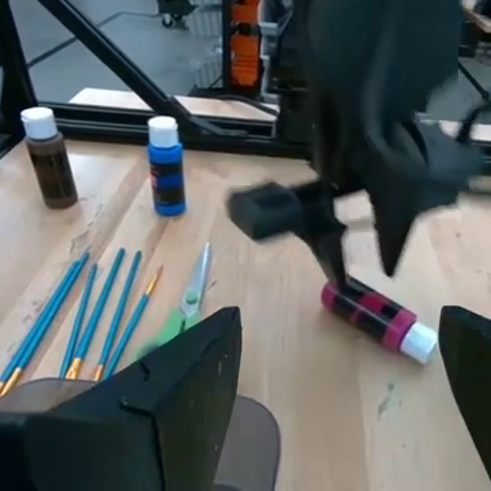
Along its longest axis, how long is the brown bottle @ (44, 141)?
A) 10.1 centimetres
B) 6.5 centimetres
A
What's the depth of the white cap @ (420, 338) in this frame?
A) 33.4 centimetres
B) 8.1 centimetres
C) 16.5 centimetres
A
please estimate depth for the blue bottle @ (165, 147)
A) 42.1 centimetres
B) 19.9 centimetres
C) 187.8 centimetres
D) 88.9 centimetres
A
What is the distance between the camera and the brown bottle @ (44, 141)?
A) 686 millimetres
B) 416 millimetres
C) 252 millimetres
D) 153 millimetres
B
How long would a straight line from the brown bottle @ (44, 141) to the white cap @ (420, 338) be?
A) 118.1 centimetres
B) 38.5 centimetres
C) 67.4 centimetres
B
